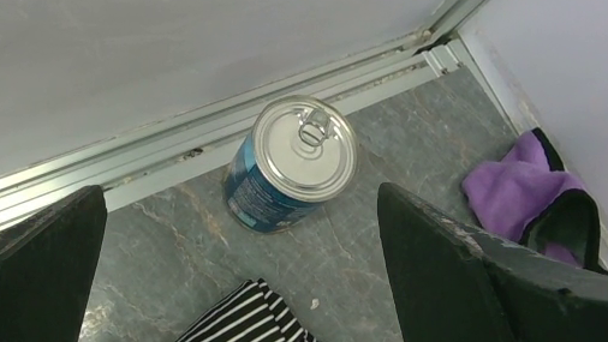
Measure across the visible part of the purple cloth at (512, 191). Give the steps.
Real size ≈ 9.3 cm
Endpoints: (479, 219), (548, 162)
Size in the image = √((548 - 479)² + (219 - 162)²) = 89 px
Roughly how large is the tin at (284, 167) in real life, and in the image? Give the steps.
Real size ≈ 12.5 cm
Endpoints: (236, 216), (339, 113)
Size in the image = √((339 - 236)² + (216 - 113)²) = 146 px
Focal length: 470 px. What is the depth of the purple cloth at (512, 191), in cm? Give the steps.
Distance from the camera = focal length · real size / size in the image = 470 · 9.3 / 89 = 49.1 cm
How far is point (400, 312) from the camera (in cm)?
12.7
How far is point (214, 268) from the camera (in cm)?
40.3
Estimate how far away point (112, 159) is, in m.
0.447
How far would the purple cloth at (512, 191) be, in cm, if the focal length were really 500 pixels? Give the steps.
Distance from the camera = focal length · real size / size in the image = 500 · 9.3 / 89 = 52.2 cm
